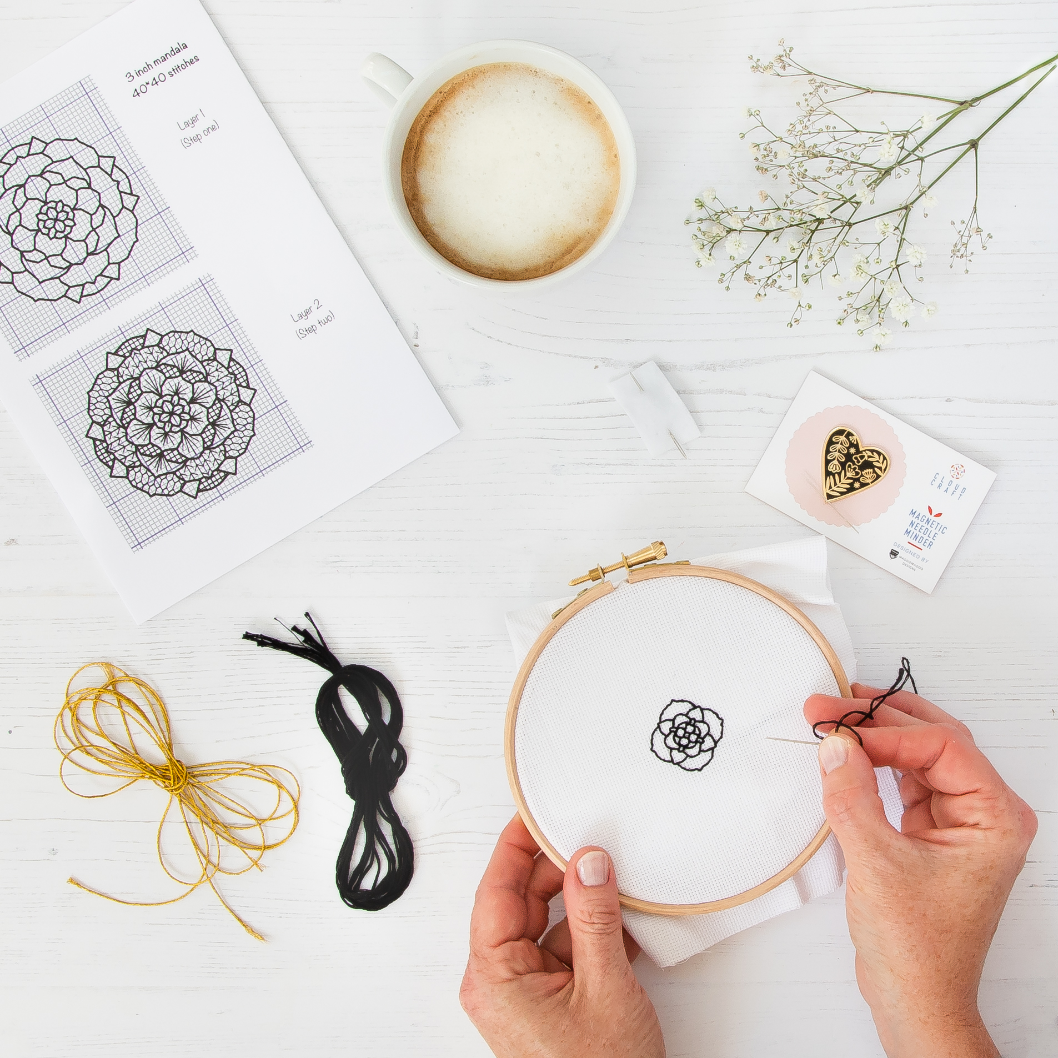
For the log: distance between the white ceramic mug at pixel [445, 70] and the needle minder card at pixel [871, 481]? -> 23.7 cm
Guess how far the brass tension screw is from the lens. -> 39.0 cm
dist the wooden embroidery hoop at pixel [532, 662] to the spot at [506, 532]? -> 7.2 cm
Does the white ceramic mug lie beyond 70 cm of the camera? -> No
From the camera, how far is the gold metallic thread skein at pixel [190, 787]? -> 44.4 cm
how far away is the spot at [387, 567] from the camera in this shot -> 44.5 cm
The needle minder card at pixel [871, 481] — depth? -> 43.5 cm
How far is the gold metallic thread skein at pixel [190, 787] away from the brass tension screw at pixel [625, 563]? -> 21.5 cm
